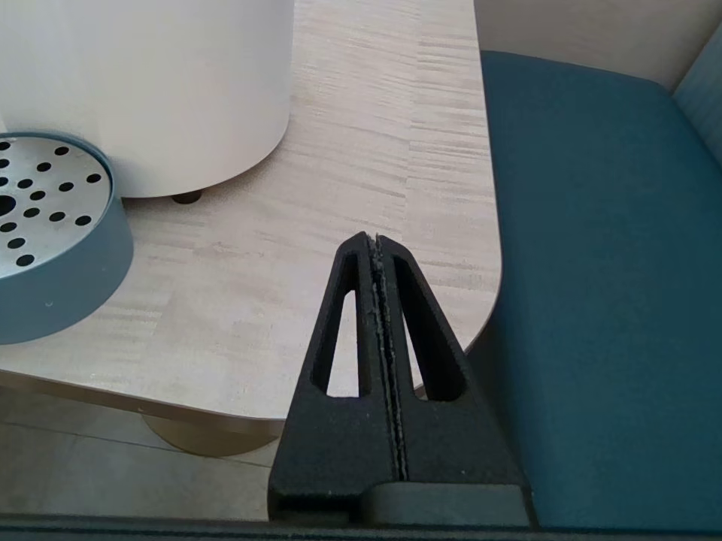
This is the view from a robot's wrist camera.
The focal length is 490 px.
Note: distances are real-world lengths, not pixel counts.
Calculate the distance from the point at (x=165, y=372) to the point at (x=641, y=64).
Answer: The distance is about 122 cm.
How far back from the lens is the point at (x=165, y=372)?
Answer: That's 24 cm.
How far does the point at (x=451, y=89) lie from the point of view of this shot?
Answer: Maybe 45 cm.
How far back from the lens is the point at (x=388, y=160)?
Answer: Looks like 37 cm.
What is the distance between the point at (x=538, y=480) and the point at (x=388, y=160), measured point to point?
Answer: My estimate is 34 cm.
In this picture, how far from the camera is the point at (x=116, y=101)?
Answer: 24 cm.
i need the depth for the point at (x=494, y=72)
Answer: Its depth is about 99 cm.
